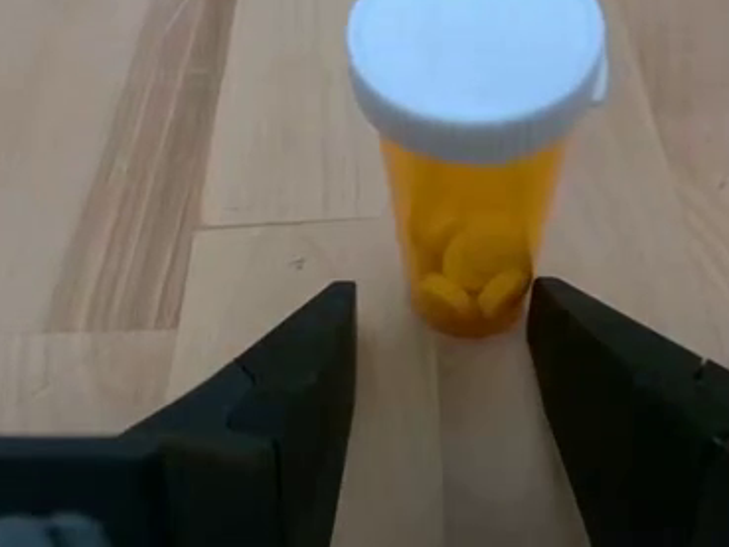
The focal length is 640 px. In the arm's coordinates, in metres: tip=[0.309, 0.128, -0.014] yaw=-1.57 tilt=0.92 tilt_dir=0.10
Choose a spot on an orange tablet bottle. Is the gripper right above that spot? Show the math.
Orange tablet bottle: pixel (477, 133)
Spot straight below the gripper: (444, 304)
Error right in the image: about 0.006 m
Error up in the image: about -0.002 m
Image right, in the arm's axes = (cos(yaw), sin(yaw)) = (cos(-1.57), sin(-1.57)) = (0.001, -1.000)
Image up, in the arm's axes = (-sin(yaw), cos(yaw)) = (1.000, 0.001)
Move = error right * image right + error up * image up = 0.006 * (0.001, -1.000) + (-0.002) * (1.000, 0.001) = (-0.002, -0.006) m
Goal = tip + move = (0.309, 0.128) + (-0.002, -0.006) = (0.307, 0.122) m
Distance to move = sqrt((-0.002)^2 + (-0.006)^2) = 0.006 m
Lined up (within 0.02 m)? 0.006 < 0.02, so yes
